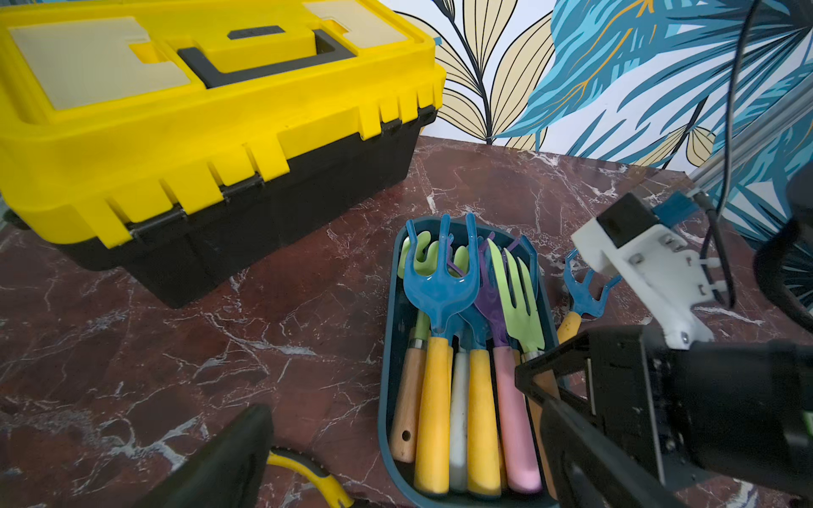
Does reaching the yellow handle at (580, 294) mean moving the hand left or right?
Right
Tell me how far into the scene the yellow handle at (580, 294) sits, measured from the camera. Give it in centimeters.
Approximately 37.6 centimeters
